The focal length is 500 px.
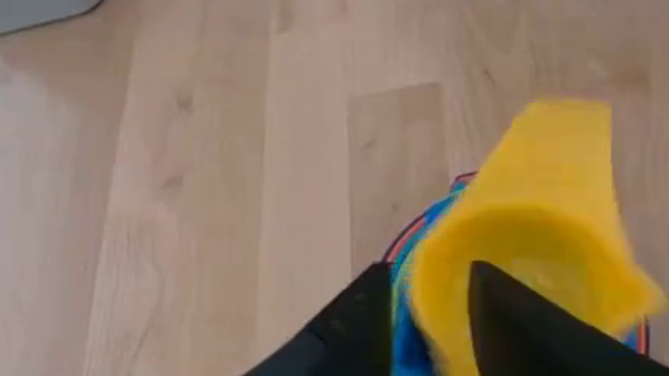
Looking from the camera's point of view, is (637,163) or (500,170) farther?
(637,163)

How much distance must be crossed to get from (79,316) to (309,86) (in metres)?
0.17

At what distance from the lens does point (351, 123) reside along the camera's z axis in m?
0.25

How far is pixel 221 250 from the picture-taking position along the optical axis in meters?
0.25

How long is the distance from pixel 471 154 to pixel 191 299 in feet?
0.49

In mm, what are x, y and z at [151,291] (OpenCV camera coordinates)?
(-90, 51, 259)

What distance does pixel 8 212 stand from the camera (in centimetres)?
31.7

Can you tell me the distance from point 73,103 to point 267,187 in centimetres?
15.7

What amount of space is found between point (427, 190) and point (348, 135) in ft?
0.17

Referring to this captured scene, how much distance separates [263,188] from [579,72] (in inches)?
6.29

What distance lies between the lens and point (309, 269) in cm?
23.1

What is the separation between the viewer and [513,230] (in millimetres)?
131

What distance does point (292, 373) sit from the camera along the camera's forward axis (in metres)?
0.06

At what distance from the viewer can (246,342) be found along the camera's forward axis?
0.23m

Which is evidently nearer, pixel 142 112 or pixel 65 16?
pixel 142 112

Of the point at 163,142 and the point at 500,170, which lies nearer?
the point at 500,170

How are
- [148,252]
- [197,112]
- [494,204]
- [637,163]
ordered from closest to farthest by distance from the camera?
1. [494,204]
2. [637,163]
3. [148,252]
4. [197,112]

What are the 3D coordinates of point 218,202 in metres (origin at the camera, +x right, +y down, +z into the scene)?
(-0.058, 0.008, 0.264)

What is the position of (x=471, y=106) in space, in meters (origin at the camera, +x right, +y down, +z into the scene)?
(0.064, -0.038, 0.230)

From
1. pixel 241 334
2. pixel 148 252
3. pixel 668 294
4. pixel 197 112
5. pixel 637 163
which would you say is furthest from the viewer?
pixel 197 112

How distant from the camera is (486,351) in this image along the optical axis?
92mm

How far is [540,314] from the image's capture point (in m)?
0.07

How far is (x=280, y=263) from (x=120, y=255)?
9.3 cm
